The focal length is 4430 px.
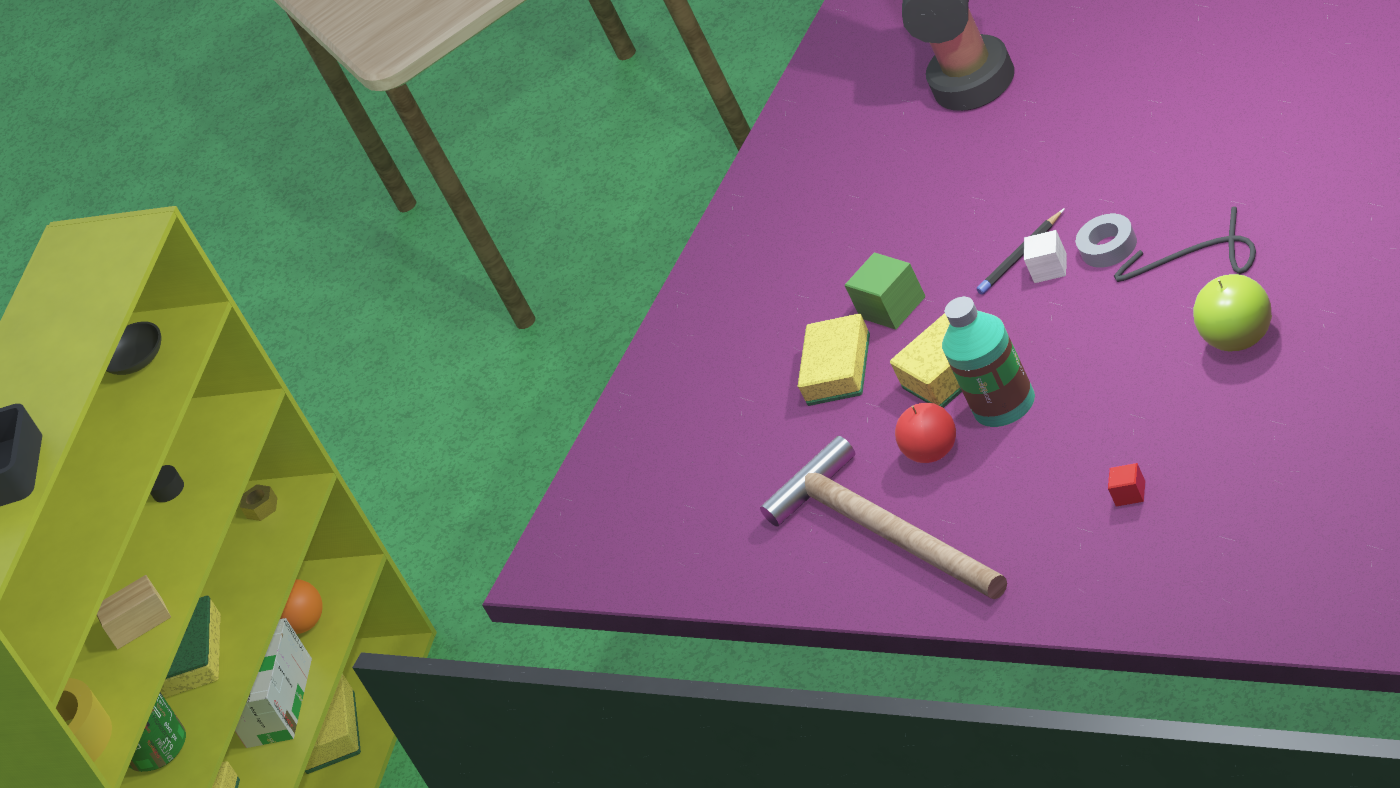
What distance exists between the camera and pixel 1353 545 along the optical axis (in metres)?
4.119

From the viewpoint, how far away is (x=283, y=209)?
6299 mm

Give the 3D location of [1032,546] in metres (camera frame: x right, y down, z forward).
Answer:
(0.321, 0.147, 4.281)

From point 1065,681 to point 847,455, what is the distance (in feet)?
2.298

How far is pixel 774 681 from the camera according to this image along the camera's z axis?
5226mm

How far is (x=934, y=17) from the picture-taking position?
4.727 meters

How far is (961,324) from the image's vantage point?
4.355 m

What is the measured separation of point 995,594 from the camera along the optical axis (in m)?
4.241

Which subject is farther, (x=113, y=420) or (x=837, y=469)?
(x=113, y=420)

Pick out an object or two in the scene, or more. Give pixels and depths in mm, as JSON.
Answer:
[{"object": "bottle", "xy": [986, 365], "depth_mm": 4368}]

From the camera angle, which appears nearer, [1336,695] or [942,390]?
[942,390]

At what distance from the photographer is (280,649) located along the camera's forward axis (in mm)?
5250

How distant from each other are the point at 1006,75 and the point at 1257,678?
37.78 inches

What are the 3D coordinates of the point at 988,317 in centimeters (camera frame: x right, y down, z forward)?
(28.5, -7.6, 437.5)

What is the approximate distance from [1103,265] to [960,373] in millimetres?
243

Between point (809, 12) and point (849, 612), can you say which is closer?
point (849, 612)

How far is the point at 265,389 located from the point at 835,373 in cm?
97.1

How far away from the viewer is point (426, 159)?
5.700 meters
